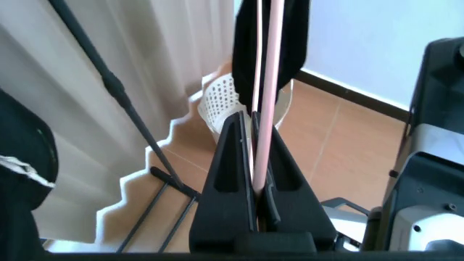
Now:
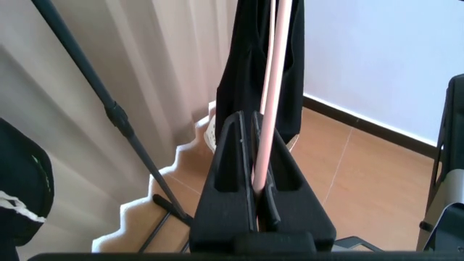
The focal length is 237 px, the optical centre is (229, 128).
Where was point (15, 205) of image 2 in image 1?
[26, 170]
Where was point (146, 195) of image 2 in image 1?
[143, 167]
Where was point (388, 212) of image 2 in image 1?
[373, 176]
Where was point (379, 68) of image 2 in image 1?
[368, 38]
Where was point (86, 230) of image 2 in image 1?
[90, 201]
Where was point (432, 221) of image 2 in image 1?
[399, 169]
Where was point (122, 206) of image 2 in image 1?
[121, 179]
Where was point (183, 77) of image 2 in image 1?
[175, 50]
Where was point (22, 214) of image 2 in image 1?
[33, 179]
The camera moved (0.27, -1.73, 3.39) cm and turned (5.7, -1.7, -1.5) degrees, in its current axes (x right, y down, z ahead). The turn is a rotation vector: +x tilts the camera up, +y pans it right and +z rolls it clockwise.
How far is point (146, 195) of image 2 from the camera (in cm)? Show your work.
In image 1: (143, 167)
Lens distortion: small
Corrected for the turn = (143, 167) rotated by (-5.7, 1.7, 1.5) degrees = (148, 189)
Shift in y = 189 - 195 = -6 px, too small to triangulate
Depth: about 119.2 cm
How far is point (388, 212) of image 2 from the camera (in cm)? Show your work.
In image 1: (373, 176)
Lens distortion: small
Corrected for the turn = (373, 176) rotated by (-5.7, 1.7, 1.5) degrees = (385, 206)
Shift in y = 206 - 212 = -6 px, too small to triangulate
Depth: about 110.8 cm
